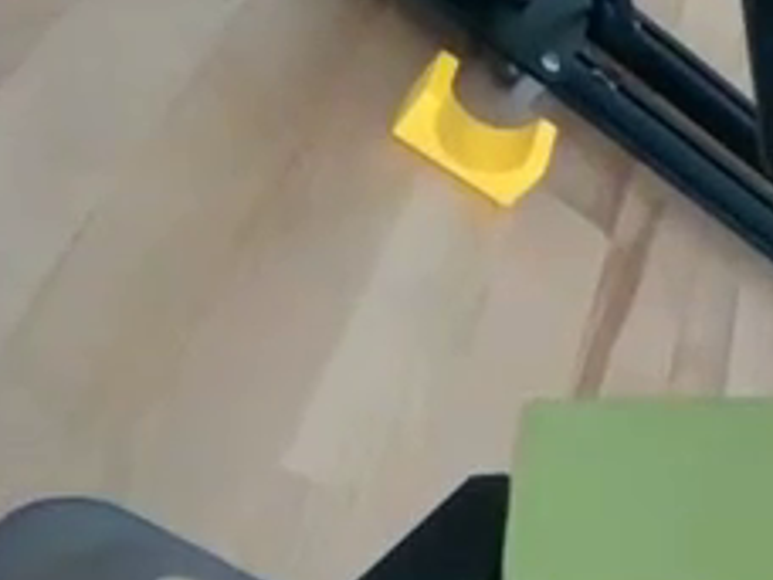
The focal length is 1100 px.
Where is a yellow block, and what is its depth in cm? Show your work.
Location: (493, 154)
Edges: (415, 90), (541, 176)
Span in the image = sqrt((541 - 415)^2 + (176 - 90)^2) = 153 px
Actual span ≈ 6.5 cm
Distance from the camera = focal length * actual span / span in the image = 1100 * 6.5 / 153 = 46.7 cm
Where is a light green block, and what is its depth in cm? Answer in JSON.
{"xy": [703, 561], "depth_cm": 8.8}
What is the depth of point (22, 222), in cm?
35.2
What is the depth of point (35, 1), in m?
0.387
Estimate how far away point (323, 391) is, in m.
0.392
